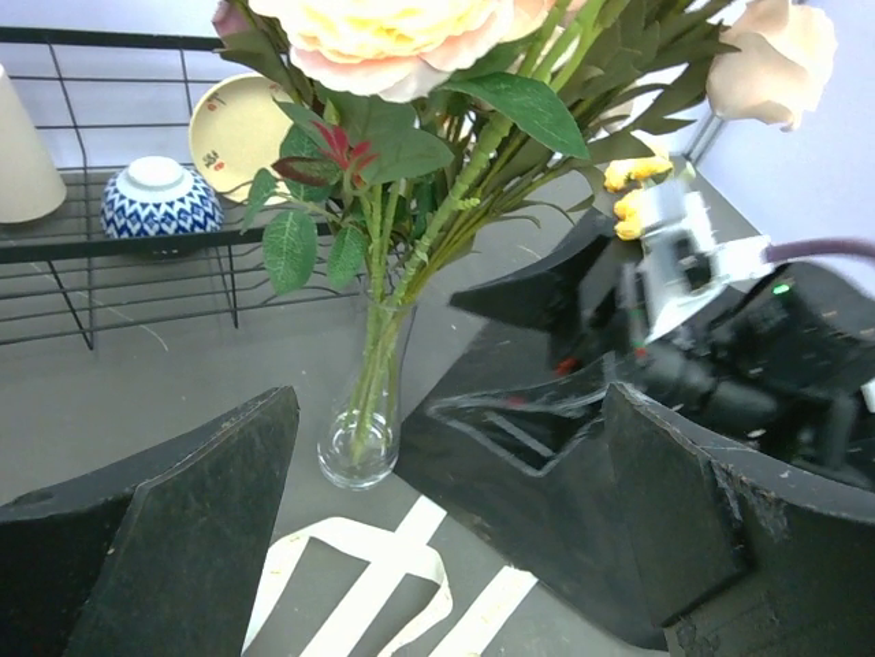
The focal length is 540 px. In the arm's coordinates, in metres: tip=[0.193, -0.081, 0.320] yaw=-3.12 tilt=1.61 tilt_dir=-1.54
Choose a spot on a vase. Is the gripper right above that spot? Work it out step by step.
Vase: pixel (357, 451)
Where the gripper would land: (357, 645)
Error right in the picture: about -0.018 m
Error up in the picture: about 0.128 m
Picture right, in the arm's axes = (cos(yaw), sin(yaw)) = (cos(-3.12), sin(-3.12)) = (-1.000, -0.022)
Picture up, in the arm's axes = (-sin(yaw), cos(yaw)) = (0.022, -1.000)
Move = error right * picture right + error up * picture up = -0.018 * (-1.000, -0.022) + 0.128 * (0.022, -1.000) = (0.021, -0.128) m
Goal = tip + move = (0.193, -0.081) + (0.021, -0.128) = (0.214, -0.209) m
Distance to move = sqrt(0.021^2 + (-0.128)^2) = 0.130 m
Lined up (within 0.02 m)? 0.130 >= 0.02, so no
